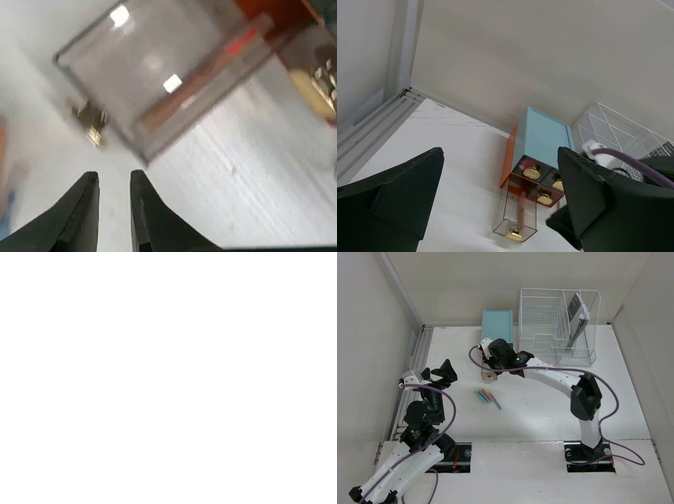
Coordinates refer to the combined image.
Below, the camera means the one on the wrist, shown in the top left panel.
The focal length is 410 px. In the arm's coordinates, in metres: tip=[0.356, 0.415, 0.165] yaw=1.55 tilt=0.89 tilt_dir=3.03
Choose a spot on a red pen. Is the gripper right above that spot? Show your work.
Red pen: pixel (208, 73)
Spot straight below the gripper: (100, 156)
Error right in the picture ≈ 0.078 m
Error up in the picture ≈ 0.058 m
Picture right, in the arm's axes = (cos(yaw), sin(yaw)) = (cos(1.55), sin(1.55)) = (0.021, 1.000)
Picture up, in the arm's axes = (-sin(yaw), cos(yaw)) = (-1.000, 0.021)
Move = error right × picture right + error up × picture up = 0.078 × (0.021, 1.000) + 0.058 × (-1.000, 0.021) = (-0.056, 0.079) m
Goal = tip + move = (0.356, 0.415) + (-0.056, 0.079) = (0.300, 0.494) m
Distance to move = √((-0.056)² + 0.079²) = 0.097 m
Lined up (within 0.02 m)? 0.097 ≥ 0.02, so no
